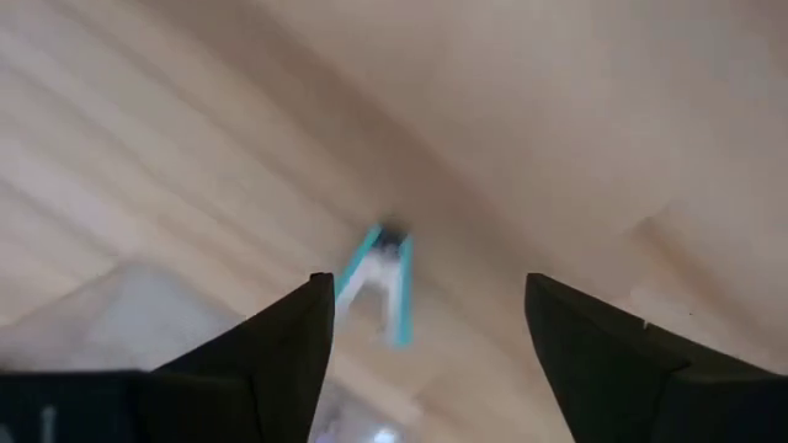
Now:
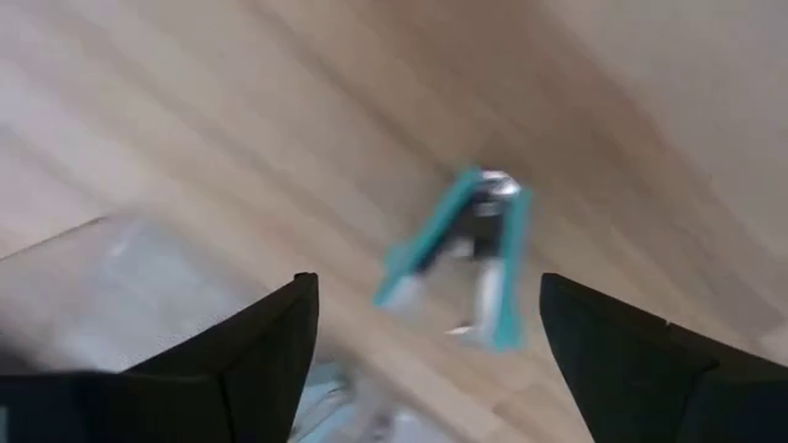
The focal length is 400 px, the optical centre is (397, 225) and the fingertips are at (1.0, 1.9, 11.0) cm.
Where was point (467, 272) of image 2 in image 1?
[379, 293]
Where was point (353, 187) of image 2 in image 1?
[294, 238]
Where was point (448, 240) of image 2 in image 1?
[366, 272]
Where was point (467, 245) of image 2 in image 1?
[378, 275]
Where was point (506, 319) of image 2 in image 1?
[402, 322]
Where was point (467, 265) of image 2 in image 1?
[379, 288]
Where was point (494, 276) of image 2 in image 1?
[395, 296]
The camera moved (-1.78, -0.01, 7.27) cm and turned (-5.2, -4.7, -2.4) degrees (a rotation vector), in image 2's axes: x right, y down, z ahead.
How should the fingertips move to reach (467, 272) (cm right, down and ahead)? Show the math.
In image 1: (379, 293)
Lens distortion: small
Without the rotation = (379, 293) rotated by (5.2, 4.7, 2.4) degrees = (410, 256)
Parallax in x = 410 − 467 = -57 px
Pixels from centre = 410 − 397 = 13 px
Depth = (focal length × move right − pixels from centre × move ahead) ÷ parallax = (400 × (-1.78) − 13 × 7.27) ÷ (-57) = (-712 − 94.51) ÷ (-57) = -806.51 ÷ (-57) = 14.1 cm
Right of the camera = (x − centre x) × depth ÷ focal length = (467 − 397) × 14.1 ÷ 400 = 2.5 cm
Down from the camera = (y − centre y) × depth ÷ focal length = (272 − 225) × 14.1 ÷ 400 = 1.7 cm
Offset = (right, down, depth) − fingertips = (2.5, 1.7, 14.1) − (1.0, 1.9, 11.0) = (1.5, -0.2, 3.1) cm
If I closed now, would that point be between the fingertips? no
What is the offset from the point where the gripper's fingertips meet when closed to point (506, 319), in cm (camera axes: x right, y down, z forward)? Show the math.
In image 1: (402, 322)
Lens distortion: small
Without the rotation = (402, 322) rotated by (5.2, 4.7, 2.4) degrees = (431, 285)
Parallax in x = 431 − 506 = -75 px
Pixels from centre = 431 − 397 = 34 px
Depth = (focal length × move right − pixels from centre × move ahead) ÷ parallax = (400 × (-1.78) − 34 × 7.27) ÷ (-75) = (-712 − 247.18) ÷ (-75) = -959.18 ÷ (-75) = 12.8 cm
Right of the camera = (x − centre x) × depth ÷ focal length = (506 − 397) × 12.8 ÷ 400 = 3.5 cm
Down from the camera = (y − centre y) × depth ÷ focal length = (319 − 225) × 12.8 ÷ 400 = 3.0 cm
Offset = (right, down, depth) − fingertips = (3.5, 3.0, 12.8) − (1.0, 1.9, 11.0) = (2.5, 1.1, 1.8) cm
If I closed now, would that point be between the fingertips? maybe
